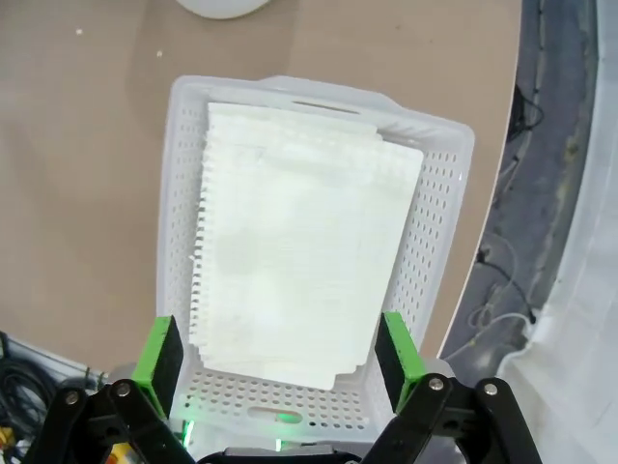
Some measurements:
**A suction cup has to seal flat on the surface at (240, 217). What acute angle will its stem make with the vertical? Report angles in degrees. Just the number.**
9

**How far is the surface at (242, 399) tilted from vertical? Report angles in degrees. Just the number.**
4

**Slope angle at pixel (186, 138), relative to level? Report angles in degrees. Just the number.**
85

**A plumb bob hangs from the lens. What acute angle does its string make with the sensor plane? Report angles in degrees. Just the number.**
76

